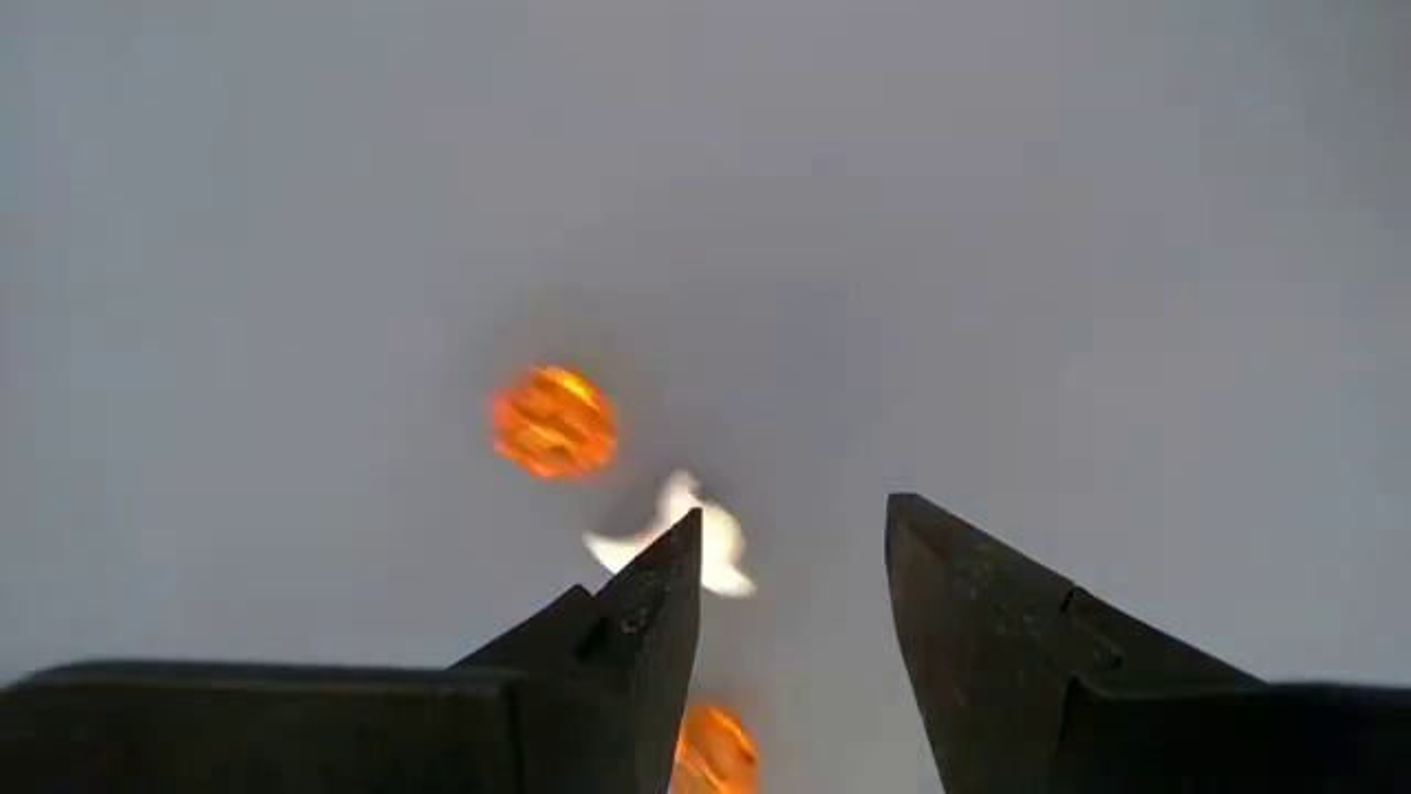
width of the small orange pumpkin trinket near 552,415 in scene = 25 millimeters
